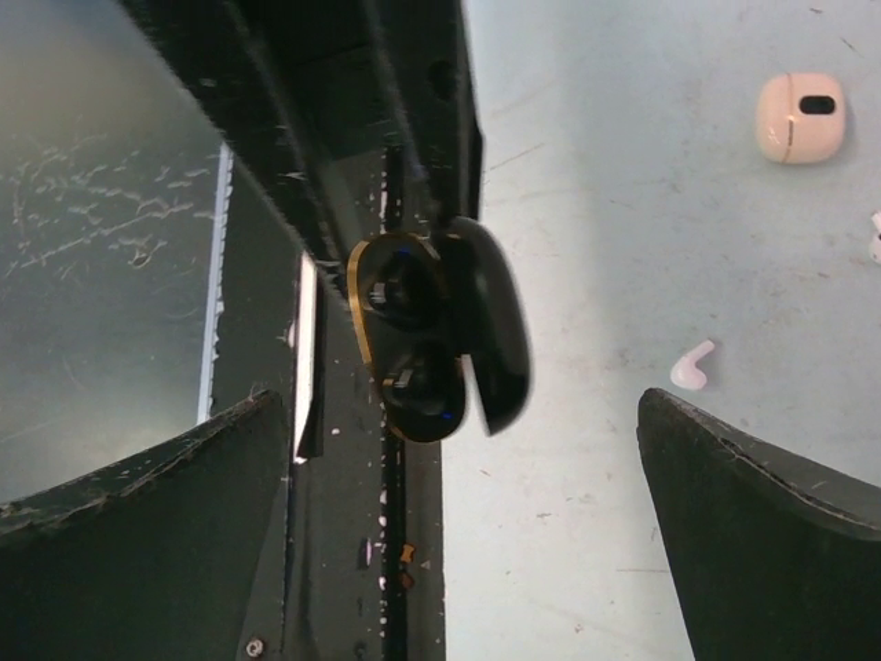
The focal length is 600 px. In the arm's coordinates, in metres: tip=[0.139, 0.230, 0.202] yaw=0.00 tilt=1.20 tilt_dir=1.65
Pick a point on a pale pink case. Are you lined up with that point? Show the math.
Pale pink case: at (803, 102)
Going straight down, the gripper lands at: (458, 402)
Offset right in the image ≈ 0.160 m
Offset up in the image ≈ 0.190 m
Image right, in the arm's axes = (cos(yaw), sin(yaw)) = (cos(0.00), sin(0.00)) = (1.000, 0.000)
Image up, in the arm's axes = (-sin(yaw), cos(yaw)) = (0.000, 1.000)
Move = offset right × image right + offset up × image up = 0.160 × (1.000, 0.000) + 0.190 × (0.000, 1.000) = (0.160, 0.190) m
Goal = tip + move = (0.139, 0.230) + (0.160, 0.190) = (0.299, 0.420) m
Length of the move = √(0.160² + 0.190²) = 0.248 m
Lined up (within 0.02 m)? 0.248 ≥ 0.02, so no
